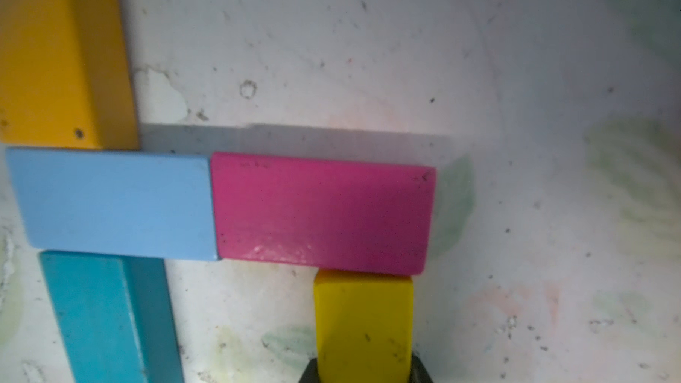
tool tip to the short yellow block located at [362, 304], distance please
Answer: 1.3 inches
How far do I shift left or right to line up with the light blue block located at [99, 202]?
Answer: left: 2.9 inches
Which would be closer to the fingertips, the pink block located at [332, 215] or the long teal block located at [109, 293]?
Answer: the pink block
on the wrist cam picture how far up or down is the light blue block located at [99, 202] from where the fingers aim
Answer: up: 2.4 inches
